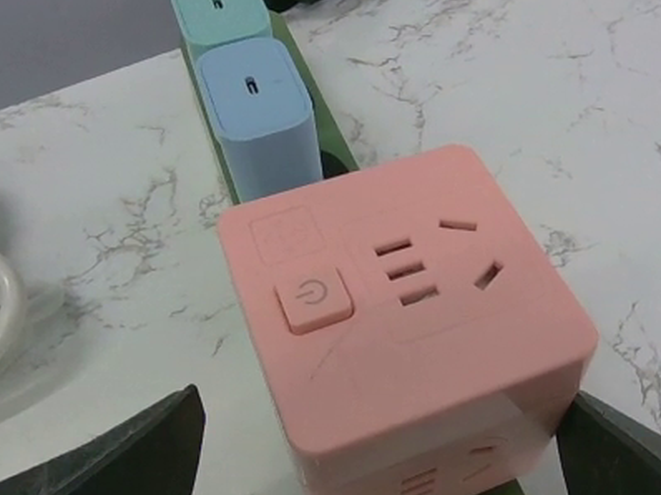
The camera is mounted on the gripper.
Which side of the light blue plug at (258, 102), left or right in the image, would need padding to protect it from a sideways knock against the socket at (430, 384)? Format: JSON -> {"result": "right"}
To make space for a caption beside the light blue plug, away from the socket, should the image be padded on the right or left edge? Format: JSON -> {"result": "left"}
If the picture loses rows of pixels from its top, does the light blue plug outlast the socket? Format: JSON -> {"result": "no"}
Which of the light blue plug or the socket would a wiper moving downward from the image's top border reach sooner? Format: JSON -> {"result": "the light blue plug"}
